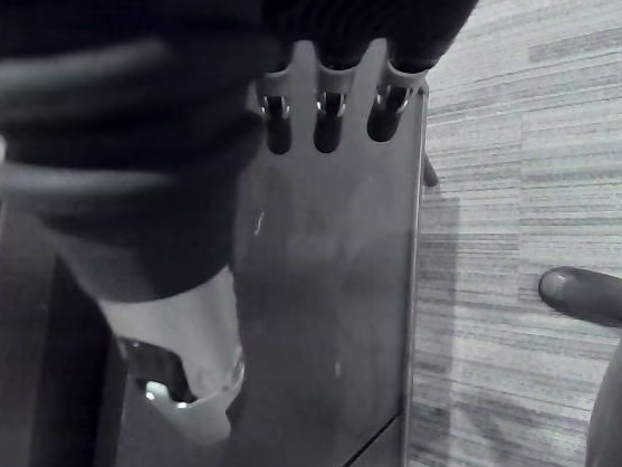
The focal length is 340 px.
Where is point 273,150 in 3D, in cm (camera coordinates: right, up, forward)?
(-2.0, 4.4, 17.6)

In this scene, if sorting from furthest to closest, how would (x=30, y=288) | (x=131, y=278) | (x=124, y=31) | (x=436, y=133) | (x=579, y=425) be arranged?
1. (x=436, y=133)
2. (x=579, y=425)
3. (x=30, y=288)
4. (x=131, y=278)
5. (x=124, y=31)

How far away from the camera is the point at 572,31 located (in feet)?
2.00

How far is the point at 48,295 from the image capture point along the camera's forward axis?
0.13m

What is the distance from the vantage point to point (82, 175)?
0.05 metres

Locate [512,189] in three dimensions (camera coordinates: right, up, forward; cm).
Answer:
(34.8, 7.7, 61.6)

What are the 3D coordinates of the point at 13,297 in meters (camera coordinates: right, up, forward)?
(-0.117, -0.025, 0.125)

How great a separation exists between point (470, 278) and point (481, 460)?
0.30 m

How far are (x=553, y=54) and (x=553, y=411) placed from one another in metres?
0.59

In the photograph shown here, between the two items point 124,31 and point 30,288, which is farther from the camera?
point 30,288

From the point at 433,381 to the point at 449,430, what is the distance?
80 mm

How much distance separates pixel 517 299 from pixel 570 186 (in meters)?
0.20

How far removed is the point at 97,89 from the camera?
40 mm

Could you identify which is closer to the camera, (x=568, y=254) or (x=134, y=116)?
(x=134, y=116)

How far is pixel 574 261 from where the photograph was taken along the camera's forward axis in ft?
1.83

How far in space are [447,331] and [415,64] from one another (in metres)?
0.61

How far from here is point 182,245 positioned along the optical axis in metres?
0.06

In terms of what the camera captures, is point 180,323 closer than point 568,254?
Yes

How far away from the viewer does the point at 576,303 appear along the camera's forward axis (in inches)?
21.35

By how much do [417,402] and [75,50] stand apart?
0.72 meters

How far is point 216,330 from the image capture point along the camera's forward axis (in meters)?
0.07

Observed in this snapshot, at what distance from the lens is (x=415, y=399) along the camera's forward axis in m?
0.64

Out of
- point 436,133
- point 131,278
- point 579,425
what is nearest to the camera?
point 131,278
